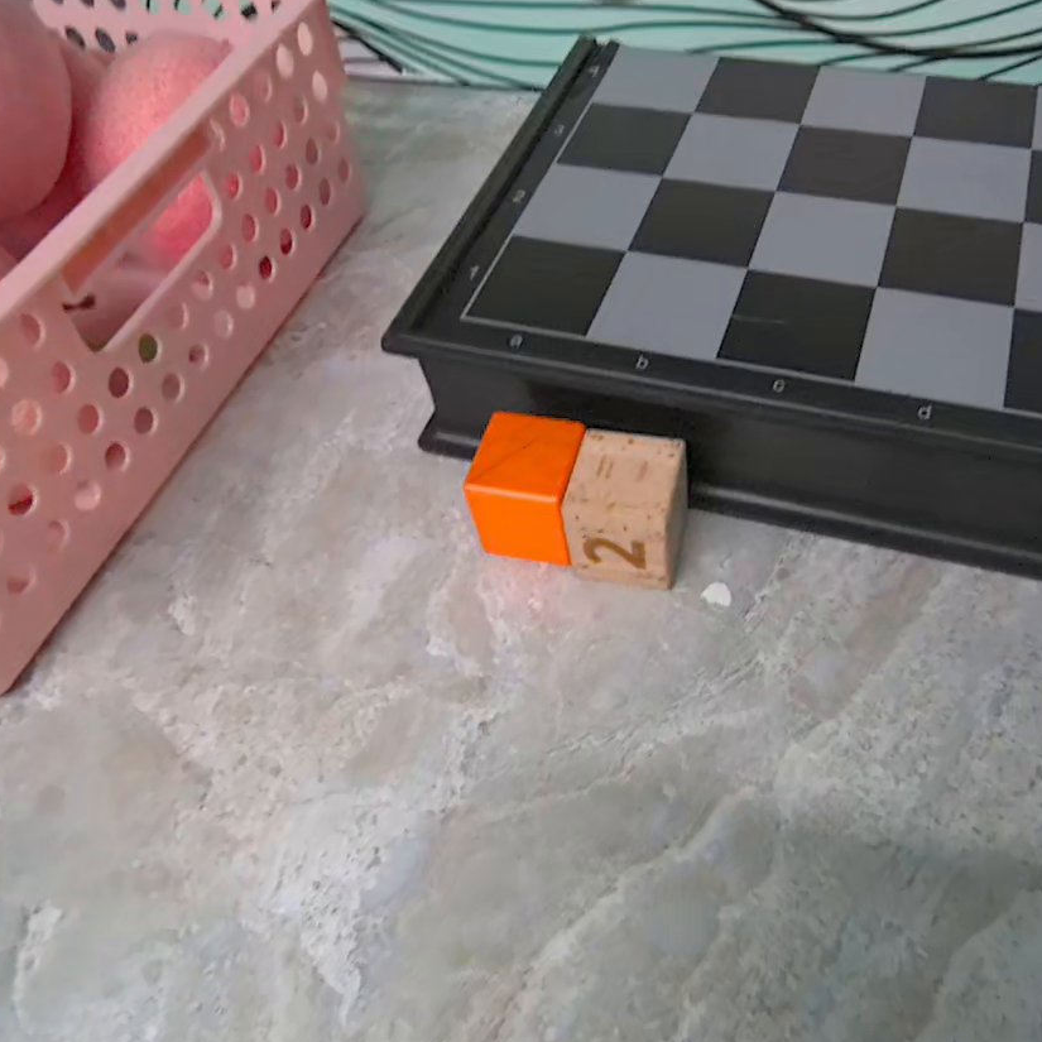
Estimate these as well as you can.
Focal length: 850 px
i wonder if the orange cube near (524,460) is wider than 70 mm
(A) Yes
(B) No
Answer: (B) No
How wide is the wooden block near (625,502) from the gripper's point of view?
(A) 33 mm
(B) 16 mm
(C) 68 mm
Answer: (A) 33 mm
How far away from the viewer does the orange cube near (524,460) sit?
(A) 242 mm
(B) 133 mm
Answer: (A) 242 mm
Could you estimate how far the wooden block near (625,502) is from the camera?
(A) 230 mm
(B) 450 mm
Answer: (A) 230 mm
